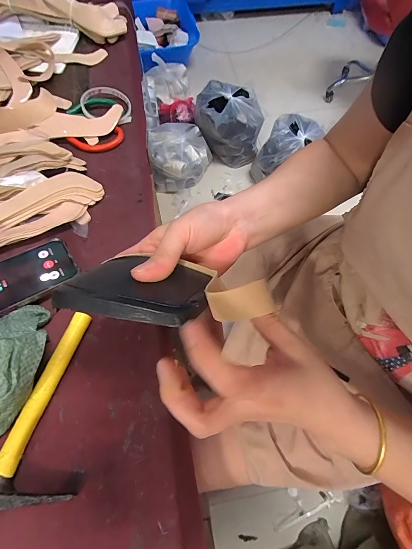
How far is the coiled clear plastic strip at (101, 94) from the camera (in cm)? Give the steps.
Edges: (80, 98), (132, 109)
Physical size ≈ 9.4 cm
Size in the image = √((132 - 80)² + (109 - 98)²) = 53 px
Focal length ≈ 290 px
Distance = focal length · physical size / size in the image = 290 · 9.4 / 53 = 51.4 cm
